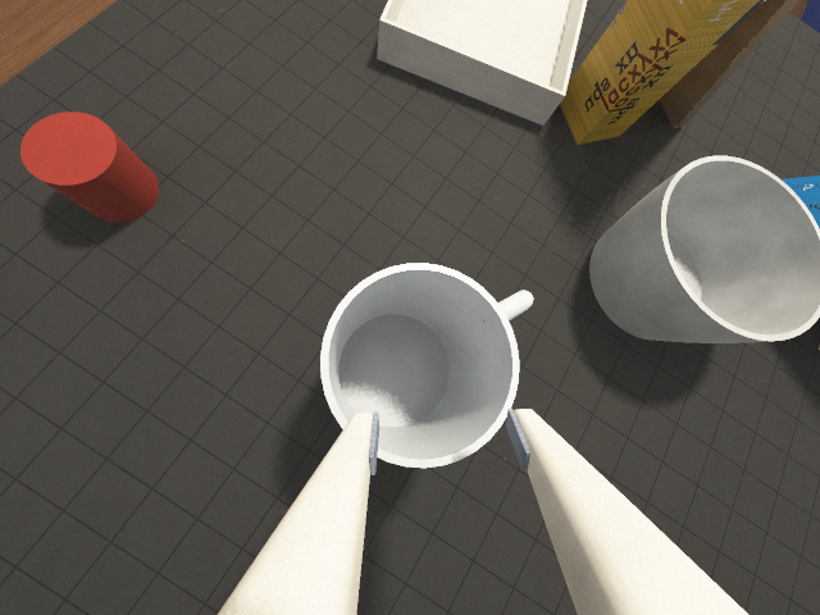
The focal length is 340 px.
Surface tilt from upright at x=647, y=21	0°
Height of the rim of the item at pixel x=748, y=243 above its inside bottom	71 mm
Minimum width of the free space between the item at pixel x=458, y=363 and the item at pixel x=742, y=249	85 mm
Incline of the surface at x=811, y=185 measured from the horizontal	56°
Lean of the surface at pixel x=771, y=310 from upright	6°
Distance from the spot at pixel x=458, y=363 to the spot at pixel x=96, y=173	230 mm
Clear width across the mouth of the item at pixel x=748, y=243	112 mm
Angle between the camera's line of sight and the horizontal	75°
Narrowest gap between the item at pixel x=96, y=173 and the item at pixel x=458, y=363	156 mm
